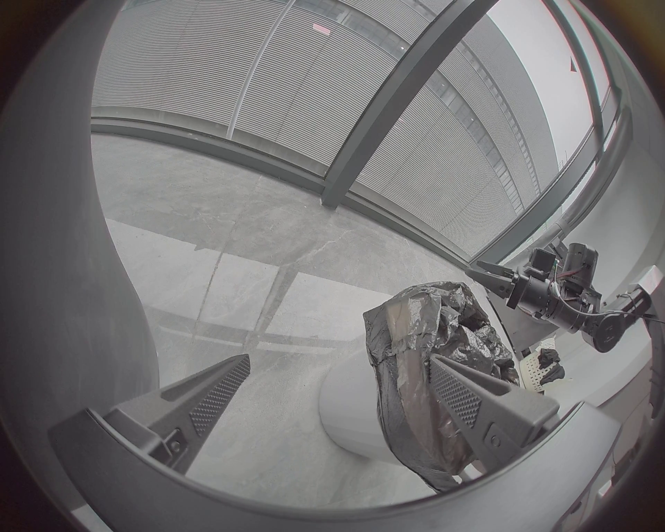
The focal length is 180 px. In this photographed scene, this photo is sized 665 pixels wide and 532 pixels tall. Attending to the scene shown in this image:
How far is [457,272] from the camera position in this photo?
3.681 ft

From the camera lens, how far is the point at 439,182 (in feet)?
2.520

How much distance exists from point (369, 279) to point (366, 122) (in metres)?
0.546

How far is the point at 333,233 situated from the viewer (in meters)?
0.579

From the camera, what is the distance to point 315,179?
2.233 feet

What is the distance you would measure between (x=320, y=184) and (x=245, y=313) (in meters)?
0.570

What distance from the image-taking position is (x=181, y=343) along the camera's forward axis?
0.208m

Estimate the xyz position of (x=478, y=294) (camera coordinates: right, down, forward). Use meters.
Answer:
(1.160, 0.225, 1.183)

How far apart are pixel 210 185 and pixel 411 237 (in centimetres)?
93.9

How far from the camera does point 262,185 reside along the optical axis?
549 millimetres

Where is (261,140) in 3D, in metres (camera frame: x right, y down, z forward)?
(-0.276, -0.486, 0.578)

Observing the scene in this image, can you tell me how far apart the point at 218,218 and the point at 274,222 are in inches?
5.73

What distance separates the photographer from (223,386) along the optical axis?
0.208 feet

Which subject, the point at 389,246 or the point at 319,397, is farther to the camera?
the point at 389,246

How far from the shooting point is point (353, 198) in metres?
0.749

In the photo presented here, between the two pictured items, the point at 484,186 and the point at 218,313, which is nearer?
the point at 218,313

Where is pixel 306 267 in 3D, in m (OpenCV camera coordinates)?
(-0.064, 0.003, 0.429)

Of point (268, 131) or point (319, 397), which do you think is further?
point (268, 131)

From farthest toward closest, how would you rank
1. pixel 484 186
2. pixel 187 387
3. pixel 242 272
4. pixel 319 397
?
1. pixel 484 186
2. pixel 242 272
3. pixel 319 397
4. pixel 187 387

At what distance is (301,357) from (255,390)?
96 mm

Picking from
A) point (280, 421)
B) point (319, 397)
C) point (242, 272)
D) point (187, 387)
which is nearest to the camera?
point (187, 387)

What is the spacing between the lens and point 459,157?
25.99 inches

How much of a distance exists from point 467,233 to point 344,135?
3.479 feet
